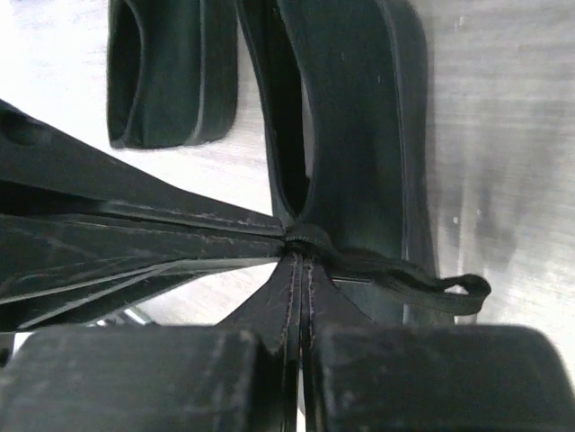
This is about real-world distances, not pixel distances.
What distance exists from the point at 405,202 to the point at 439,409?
0.15m

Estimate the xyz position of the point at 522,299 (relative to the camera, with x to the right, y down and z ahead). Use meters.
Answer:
(0.107, 0.038, 0.169)

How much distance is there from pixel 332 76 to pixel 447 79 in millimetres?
57

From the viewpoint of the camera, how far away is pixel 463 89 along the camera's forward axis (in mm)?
163

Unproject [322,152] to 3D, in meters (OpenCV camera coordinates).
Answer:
(0.014, -0.025, 0.154)

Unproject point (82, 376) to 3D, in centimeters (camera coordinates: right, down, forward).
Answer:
(-1.7, 1.3, 3.3)

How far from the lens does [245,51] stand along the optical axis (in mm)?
251

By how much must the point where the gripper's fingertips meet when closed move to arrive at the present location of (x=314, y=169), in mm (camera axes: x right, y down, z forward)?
(5, -36, 6)

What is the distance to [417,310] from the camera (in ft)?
0.60

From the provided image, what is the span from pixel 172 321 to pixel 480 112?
0.40 metres

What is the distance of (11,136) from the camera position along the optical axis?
84 mm

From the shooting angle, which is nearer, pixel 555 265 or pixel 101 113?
pixel 555 265

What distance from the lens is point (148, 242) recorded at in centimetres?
10.0

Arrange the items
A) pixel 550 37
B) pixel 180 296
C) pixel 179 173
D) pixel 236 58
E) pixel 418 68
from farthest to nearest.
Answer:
pixel 180 296, pixel 179 173, pixel 236 58, pixel 418 68, pixel 550 37

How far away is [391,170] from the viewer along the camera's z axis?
0.16 meters

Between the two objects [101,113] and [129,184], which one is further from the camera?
[101,113]

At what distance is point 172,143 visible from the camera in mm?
264

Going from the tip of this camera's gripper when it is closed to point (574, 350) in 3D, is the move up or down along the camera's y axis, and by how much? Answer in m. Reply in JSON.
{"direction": "down", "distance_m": 0.041}

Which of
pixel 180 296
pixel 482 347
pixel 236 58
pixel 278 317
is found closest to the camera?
pixel 482 347

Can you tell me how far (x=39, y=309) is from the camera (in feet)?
0.37

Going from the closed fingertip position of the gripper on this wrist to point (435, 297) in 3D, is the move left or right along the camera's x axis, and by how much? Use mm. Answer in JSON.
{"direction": "right", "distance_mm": 58}

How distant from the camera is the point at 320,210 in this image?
0.16 meters

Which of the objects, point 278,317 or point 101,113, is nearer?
point 278,317

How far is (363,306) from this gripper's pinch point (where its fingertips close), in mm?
59

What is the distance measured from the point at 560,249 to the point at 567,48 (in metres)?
0.08

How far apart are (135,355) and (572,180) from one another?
167 mm
